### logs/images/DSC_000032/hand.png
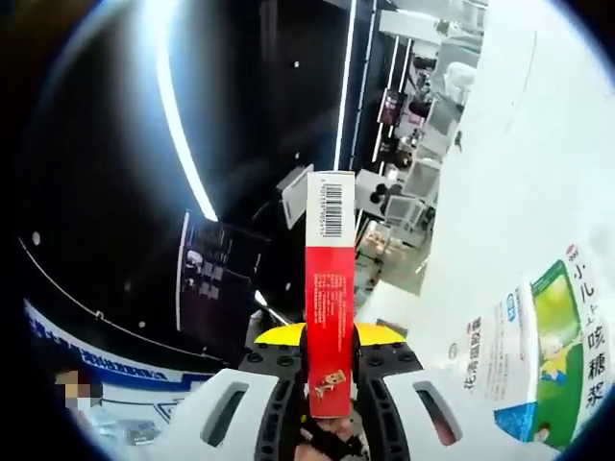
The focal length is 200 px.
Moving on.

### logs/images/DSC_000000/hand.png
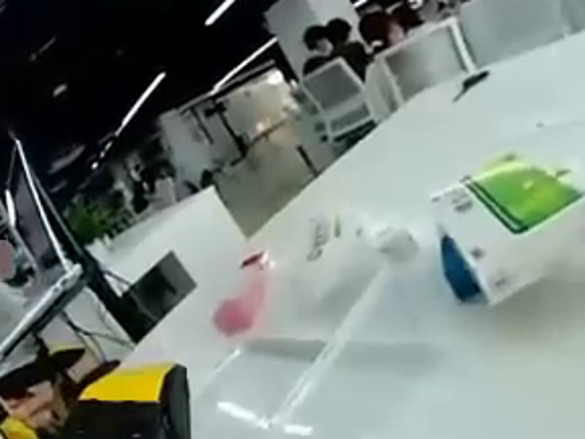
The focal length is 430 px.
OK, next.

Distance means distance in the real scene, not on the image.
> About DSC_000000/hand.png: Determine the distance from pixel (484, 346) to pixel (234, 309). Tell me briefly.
About 1 foot apart.
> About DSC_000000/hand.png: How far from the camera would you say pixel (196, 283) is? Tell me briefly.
The depth is 7 feet.
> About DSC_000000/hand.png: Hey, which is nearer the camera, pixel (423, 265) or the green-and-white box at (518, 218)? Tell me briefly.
The green-and-white box at (518, 218) is closer to the camera.
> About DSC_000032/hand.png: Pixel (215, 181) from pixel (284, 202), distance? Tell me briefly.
4 feet or so.
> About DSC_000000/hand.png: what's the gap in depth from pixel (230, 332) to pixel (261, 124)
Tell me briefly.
by 16 feet
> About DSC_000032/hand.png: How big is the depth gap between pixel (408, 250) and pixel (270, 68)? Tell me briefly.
9 feet behind.
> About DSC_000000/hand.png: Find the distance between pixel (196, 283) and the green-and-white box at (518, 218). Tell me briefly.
My estimate is 7 feet.
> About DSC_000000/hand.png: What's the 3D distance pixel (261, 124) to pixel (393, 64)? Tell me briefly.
Somewhere around 11 feet.
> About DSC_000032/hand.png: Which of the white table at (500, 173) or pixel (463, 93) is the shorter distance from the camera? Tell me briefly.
That would be the white table at (500, 173).
